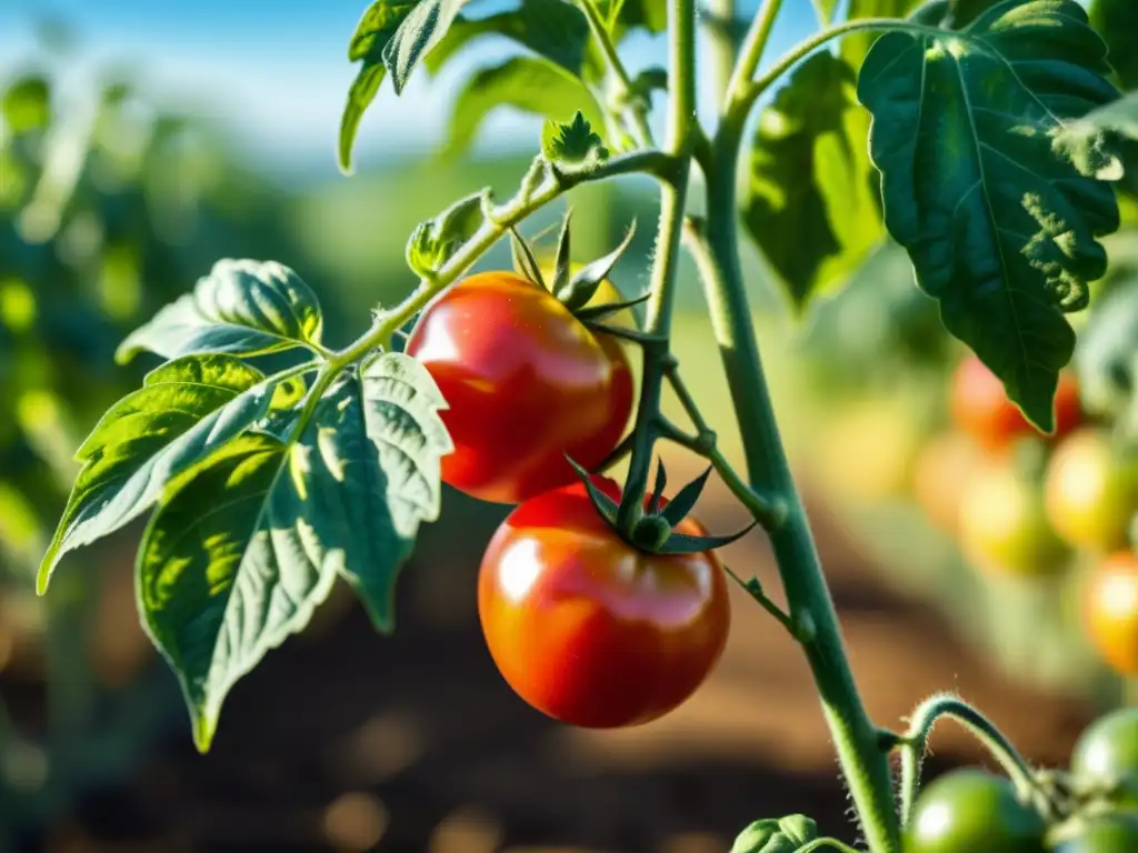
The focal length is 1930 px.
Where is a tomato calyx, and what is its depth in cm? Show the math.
Position in the image: (657, 517)
Edges: (566, 458), (746, 534)
Span in the image = sqrt((746 - 566)^2 + (534 - 458)^2) = 195 px
Actual span ≈ 5.1 cm
Depth = focal length * actual span / span in the image = 1930 * 5.1 / 195 = 50.5 cm
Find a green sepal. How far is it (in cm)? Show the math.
Position in the image: (701, 541)
Edges: (657, 552), (758, 522)
Span in the image = sqrt((758 - 657)^2 + (552 - 522)^2) = 105 px
Actual span ≈ 2.8 cm
Depth = focal length * actual span / span in the image = 1930 * 2.8 / 105 = 51.5 cm
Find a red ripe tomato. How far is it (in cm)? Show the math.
Position in the image: (599, 614)
Edges: (485, 555), (708, 671)
Span in the image = sqrt((708 - 485)^2 + (671 - 555)^2) = 251 px
Actual span ≈ 6.6 cm
Depth = focal length * actual span / span in the image = 1930 * 6.6 / 251 = 50.7 cm
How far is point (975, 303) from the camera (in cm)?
48.1
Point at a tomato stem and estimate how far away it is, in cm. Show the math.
Position in the image: (976, 728)
Edges: (904, 736), (1049, 796)
Span in the image = sqrt((1049 - 904)^2 + (796 - 736)^2) = 157 px
Actual span ≈ 3.9 cm
Depth = focal length * actual span / span in the image = 1930 * 3.9 / 157 = 47.9 cm
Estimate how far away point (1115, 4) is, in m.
0.57
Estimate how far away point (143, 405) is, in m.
0.47
